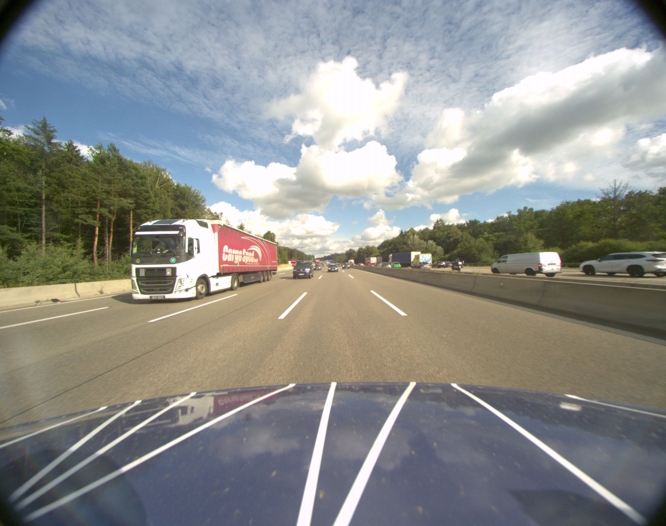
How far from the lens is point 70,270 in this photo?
2673 centimetres

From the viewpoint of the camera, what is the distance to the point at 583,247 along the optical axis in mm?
33824

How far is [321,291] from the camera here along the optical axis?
13.7 metres

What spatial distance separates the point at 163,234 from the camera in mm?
10091

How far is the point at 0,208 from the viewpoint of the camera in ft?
104

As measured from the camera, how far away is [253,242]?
18.6 m

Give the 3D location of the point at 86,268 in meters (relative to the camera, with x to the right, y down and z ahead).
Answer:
(-29.38, 0.32, 27.68)

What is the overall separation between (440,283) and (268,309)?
10.2 m

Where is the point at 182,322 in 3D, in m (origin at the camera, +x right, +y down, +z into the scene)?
(-4.63, 1.74, 7.13)

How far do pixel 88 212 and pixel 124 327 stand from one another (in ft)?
134

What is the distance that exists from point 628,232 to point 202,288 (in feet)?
208

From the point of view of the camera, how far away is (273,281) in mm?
22861

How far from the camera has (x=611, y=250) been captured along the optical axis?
29.4 m

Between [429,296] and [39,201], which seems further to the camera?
[39,201]

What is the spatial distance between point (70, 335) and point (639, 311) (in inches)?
525

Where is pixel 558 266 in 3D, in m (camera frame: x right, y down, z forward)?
(15.99, 0.06, 16.68)

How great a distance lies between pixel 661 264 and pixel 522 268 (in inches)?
267

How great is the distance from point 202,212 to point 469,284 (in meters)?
78.7

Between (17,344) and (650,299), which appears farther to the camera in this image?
(17,344)

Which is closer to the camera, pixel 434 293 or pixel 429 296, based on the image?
pixel 429 296

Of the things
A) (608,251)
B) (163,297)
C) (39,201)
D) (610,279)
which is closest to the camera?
(163,297)

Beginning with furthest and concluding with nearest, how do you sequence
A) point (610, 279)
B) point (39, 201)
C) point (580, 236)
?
point (580, 236), point (39, 201), point (610, 279)

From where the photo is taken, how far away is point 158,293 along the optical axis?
10.0 metres
